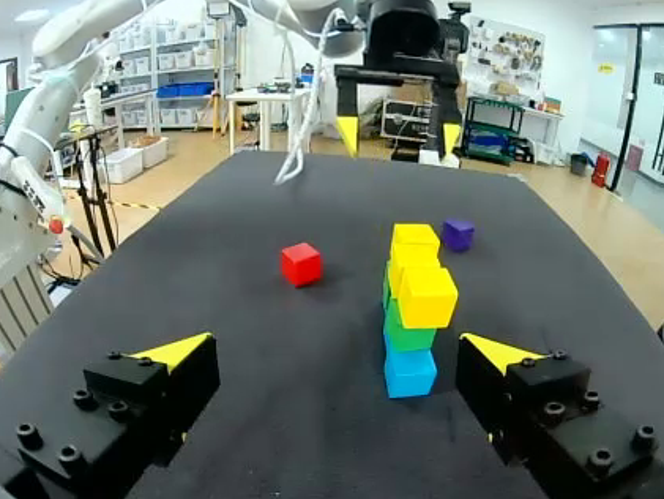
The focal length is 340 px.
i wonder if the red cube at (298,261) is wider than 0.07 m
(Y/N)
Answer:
N
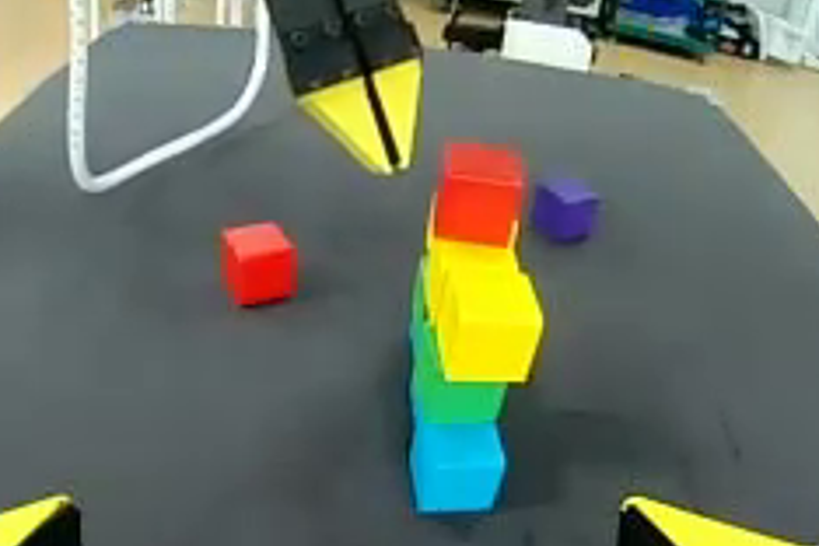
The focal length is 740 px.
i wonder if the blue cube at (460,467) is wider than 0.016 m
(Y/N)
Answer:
Y
